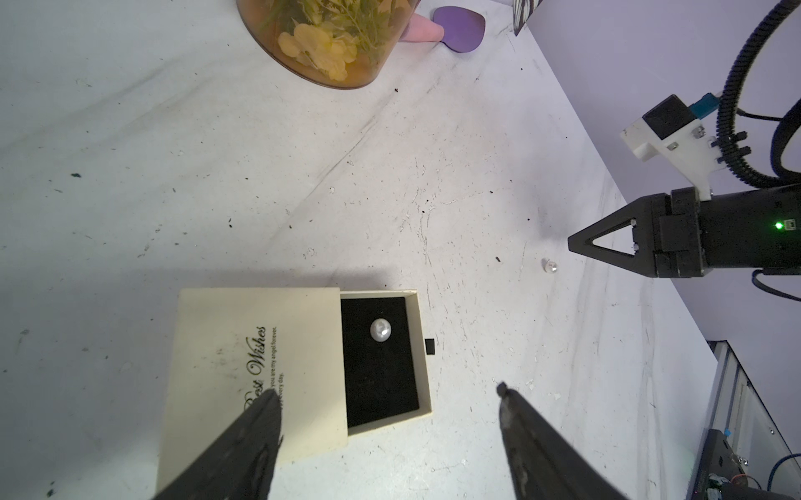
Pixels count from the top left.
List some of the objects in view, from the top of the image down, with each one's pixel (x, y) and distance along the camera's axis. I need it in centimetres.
- purple silicone spatula: [462, 30], 40.2 cm
- amber glass vase: [337, 43], 23.1 cm
- yellow flower: [321, 48], 23.2 cm
- white pearl earring: [380, 329], 18.2 cm
- cream cardboard jewelry box: [341, 365], 15.9 cm

